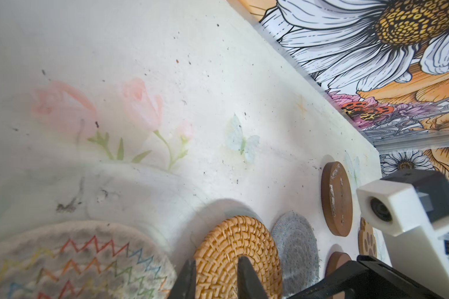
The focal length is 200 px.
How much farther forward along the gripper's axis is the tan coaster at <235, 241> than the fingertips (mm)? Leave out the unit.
42
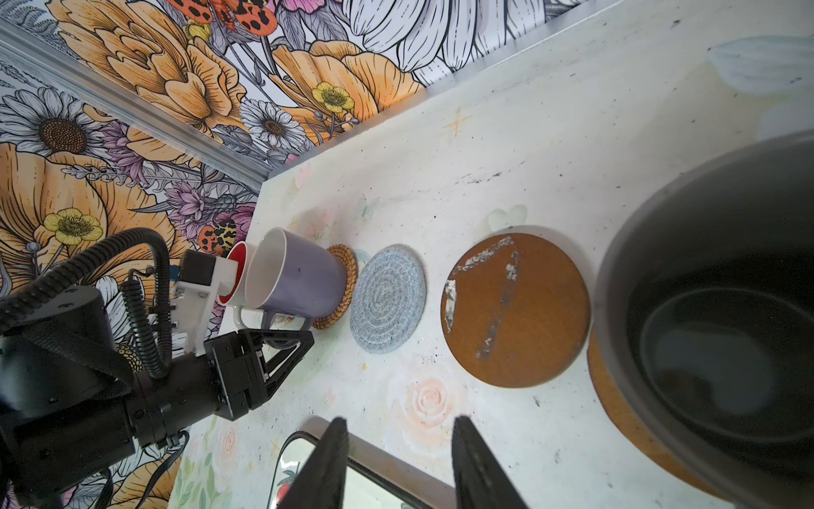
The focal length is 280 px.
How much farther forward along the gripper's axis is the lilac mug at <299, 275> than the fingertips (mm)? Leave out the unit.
204
